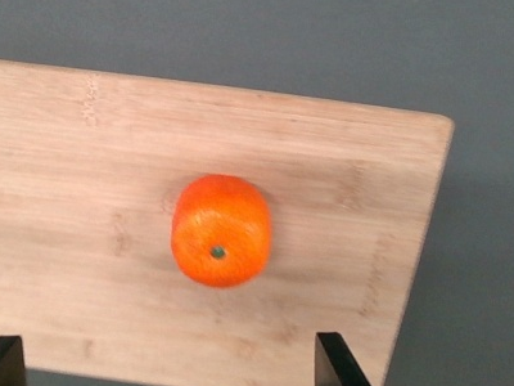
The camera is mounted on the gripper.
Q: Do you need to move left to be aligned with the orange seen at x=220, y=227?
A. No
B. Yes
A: A.
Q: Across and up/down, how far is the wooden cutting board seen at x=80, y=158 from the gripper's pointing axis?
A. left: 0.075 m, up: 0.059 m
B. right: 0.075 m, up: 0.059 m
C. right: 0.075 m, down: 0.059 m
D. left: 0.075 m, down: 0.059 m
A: A.
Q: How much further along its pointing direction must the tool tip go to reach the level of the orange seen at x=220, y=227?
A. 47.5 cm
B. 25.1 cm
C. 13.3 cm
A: C.
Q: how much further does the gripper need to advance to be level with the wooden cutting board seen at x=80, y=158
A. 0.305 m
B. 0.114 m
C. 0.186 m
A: C.
